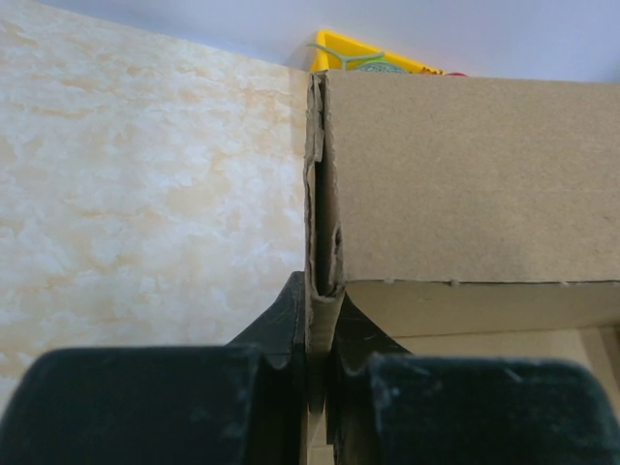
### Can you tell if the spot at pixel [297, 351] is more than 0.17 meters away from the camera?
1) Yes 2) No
2) No

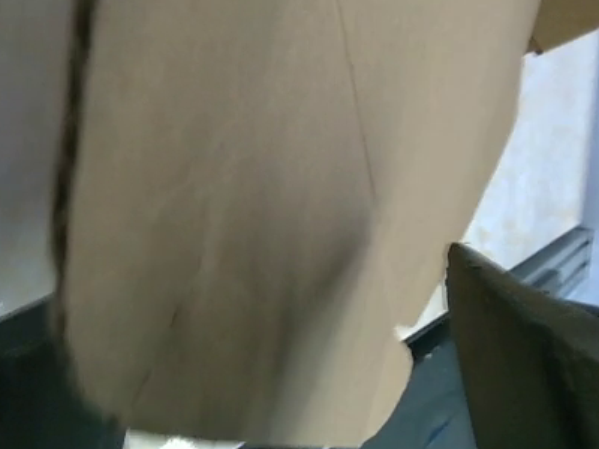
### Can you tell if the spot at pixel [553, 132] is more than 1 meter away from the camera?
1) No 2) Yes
1) No

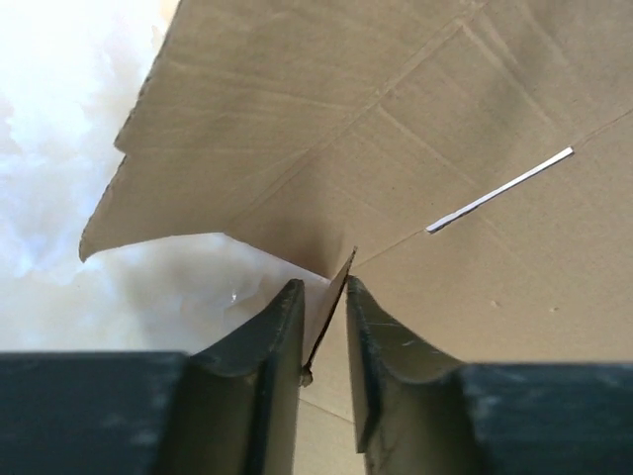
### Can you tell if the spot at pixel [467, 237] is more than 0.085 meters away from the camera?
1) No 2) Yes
2) Yes

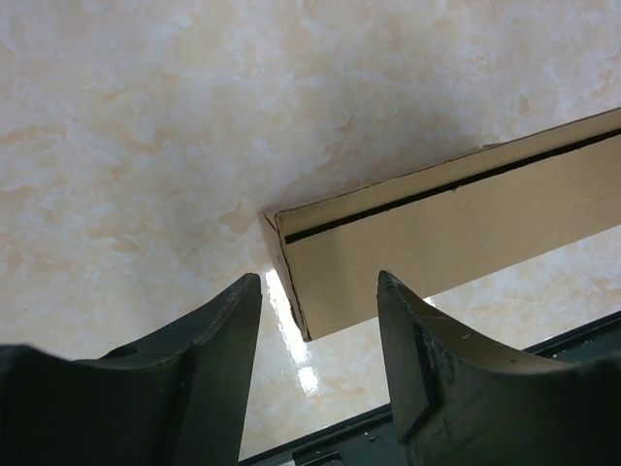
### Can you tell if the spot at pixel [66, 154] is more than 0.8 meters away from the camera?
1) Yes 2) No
2) No

